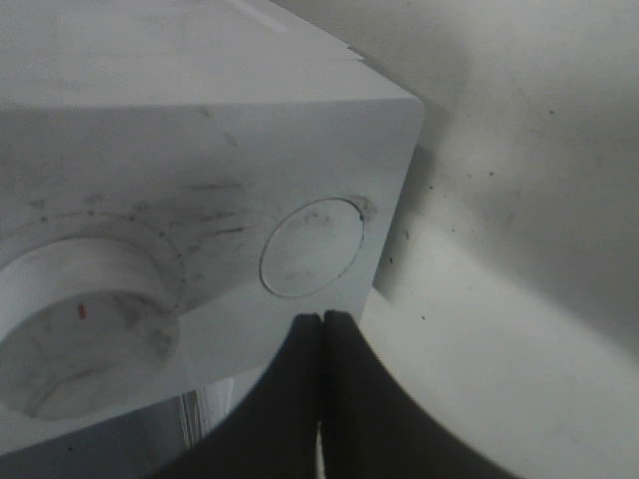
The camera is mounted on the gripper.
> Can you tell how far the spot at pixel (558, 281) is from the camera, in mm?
I'd say 132 millimetres.
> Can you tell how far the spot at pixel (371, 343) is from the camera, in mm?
I'd say 206 millimetres.
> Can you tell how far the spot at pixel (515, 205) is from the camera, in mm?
I'd say 139 millimetres.
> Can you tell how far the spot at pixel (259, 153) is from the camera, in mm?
I'd say 116 millimetres.
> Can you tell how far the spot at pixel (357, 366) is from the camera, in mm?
I'd say 90 millimetres.
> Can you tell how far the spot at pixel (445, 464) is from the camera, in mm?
I'd say 62 millimetres.
